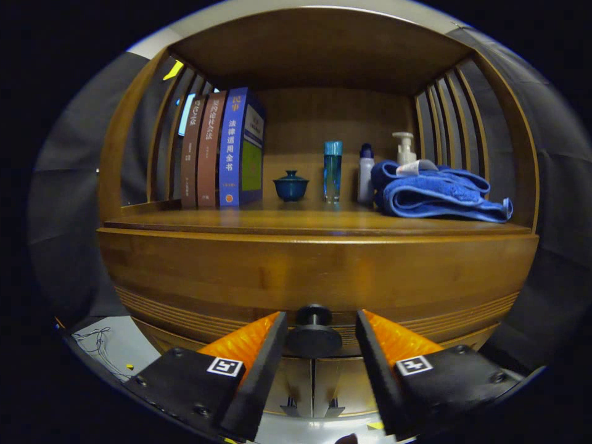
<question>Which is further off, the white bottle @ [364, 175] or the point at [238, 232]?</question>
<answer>The white bottle @ [364, 175]</answer>
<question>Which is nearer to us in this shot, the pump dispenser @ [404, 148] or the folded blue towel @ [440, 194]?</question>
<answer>The folded blue towel</answer>
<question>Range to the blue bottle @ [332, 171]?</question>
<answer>Approx. 38.7 cm</answer>
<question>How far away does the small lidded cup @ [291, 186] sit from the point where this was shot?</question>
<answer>Approx. 38.4 cm</answer>
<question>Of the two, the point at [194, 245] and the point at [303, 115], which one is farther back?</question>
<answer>The point at [303, 115]</answer>
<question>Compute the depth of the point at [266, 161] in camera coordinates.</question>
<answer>Approx. 48.4 cm</answer>
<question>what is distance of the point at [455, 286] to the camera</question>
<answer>Approx. 11.7 cm</answer>
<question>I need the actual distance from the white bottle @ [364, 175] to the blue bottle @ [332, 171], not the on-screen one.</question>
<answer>Approx. 6.4 cm</answer>
